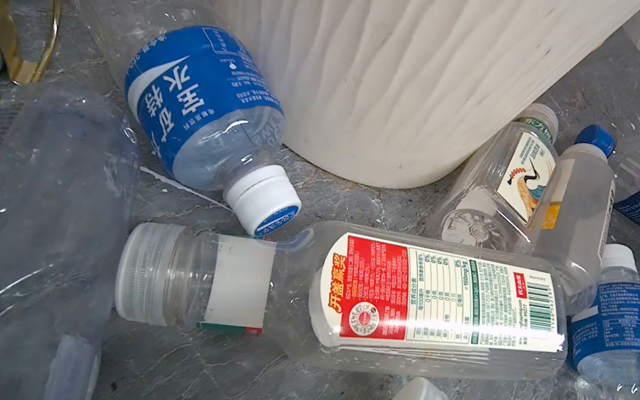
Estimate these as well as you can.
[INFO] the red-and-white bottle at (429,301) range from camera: 16.4 cm
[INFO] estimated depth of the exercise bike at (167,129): Not in the image
